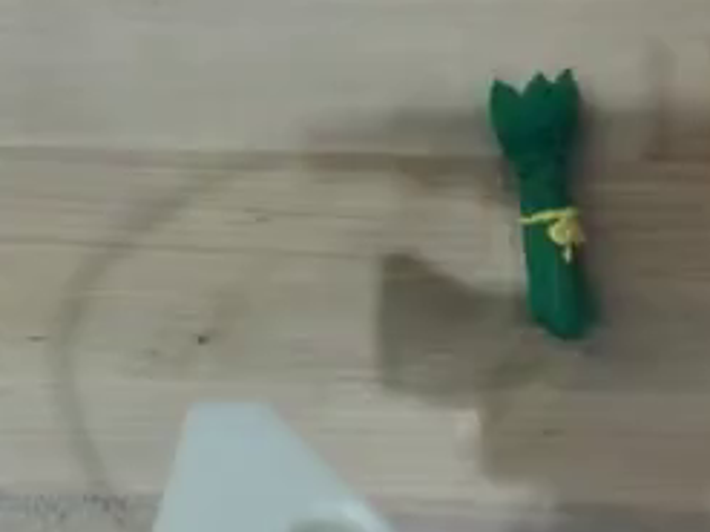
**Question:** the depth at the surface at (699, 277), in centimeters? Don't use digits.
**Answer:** forty centimetres

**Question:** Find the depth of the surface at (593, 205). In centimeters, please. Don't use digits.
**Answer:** forty-one centimetres

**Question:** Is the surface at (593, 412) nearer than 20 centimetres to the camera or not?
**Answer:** nope

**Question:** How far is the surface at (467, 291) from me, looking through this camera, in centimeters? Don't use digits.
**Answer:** forty-one centimetres

